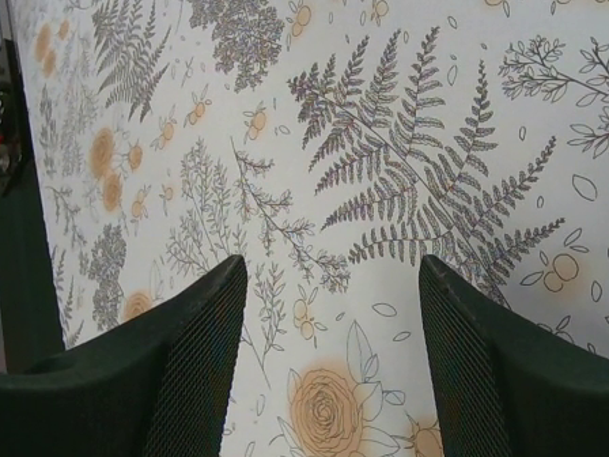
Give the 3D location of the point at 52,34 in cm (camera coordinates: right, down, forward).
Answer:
(-25.3, -19.5, 53.9)

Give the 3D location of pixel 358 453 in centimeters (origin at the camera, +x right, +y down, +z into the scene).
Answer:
(2.3, 9.4, 22.6)

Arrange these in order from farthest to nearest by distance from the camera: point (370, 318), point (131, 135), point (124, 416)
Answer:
point (131, 135), point (370, 318), point (124, 416)

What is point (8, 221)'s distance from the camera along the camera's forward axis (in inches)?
22.44

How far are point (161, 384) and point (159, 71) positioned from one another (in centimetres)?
33.1

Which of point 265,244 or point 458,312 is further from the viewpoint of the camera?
point 265,244

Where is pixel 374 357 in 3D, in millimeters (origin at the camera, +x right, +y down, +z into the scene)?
(29, 53, 224)

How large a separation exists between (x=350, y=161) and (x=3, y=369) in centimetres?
45.8

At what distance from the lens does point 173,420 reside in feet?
0.29

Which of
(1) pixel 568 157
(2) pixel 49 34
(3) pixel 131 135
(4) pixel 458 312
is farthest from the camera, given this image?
(2) pixel 49 34

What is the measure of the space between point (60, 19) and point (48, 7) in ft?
0.15

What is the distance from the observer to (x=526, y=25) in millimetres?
187

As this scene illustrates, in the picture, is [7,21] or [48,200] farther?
[7,21]

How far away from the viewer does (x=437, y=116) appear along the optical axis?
0.692 feet

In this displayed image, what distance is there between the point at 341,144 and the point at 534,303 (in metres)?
0.11

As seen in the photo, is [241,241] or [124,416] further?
[241,241]

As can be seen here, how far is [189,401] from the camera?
0.323ft

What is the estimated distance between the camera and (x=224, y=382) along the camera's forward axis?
0.413 ft

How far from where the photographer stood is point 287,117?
275 mm

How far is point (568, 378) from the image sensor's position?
67mm

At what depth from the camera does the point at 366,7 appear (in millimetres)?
243

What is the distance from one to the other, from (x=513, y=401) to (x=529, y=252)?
12.1cm

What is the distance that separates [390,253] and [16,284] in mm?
443
